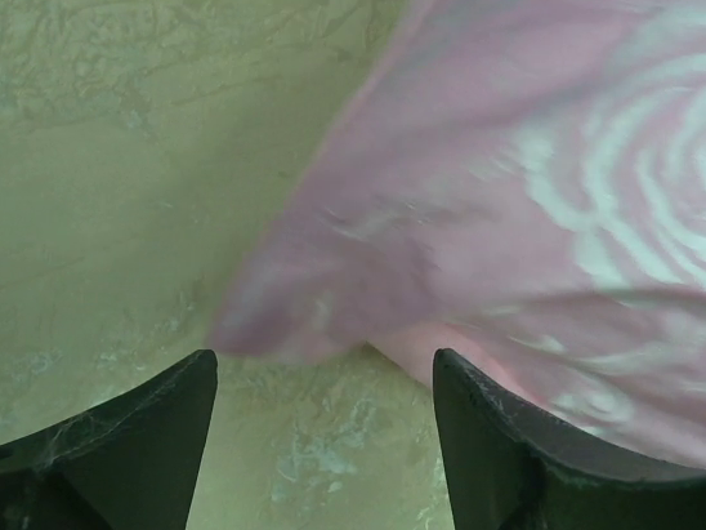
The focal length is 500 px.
- Is the surface at x=80, y=516 or is the surface at x=120, y=254 the farther one from the camera?
= surface at x=120, y=254
- Is the surface at x=567, y=486 or is the surface at x=393, y=506 the farther one from the camera?
= surface at x=393, y=506
- how far apart the surface at x=567, y=486 and the surface at x=393, y=506
Answer in cm.
= 25.5
- Give me the range from the camera to the surface at x=220, y=360. Answer in cm.
= 28.4
- What distance is the surface at x=336, y=312 from the camera at? Answer in cm.
= 29.2
- I want to know how far the surface at x=59, y=335 is from the camera. Answer in cm.
= 26.8
